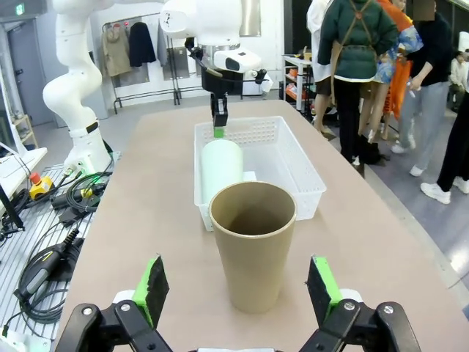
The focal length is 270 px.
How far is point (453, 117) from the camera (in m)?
3.28
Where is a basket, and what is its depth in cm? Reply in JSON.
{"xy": [297, 157], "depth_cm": 53.4}
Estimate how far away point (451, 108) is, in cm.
353.8
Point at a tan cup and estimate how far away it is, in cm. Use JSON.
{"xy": [253, 243], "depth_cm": 22.6}
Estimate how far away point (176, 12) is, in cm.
41.2
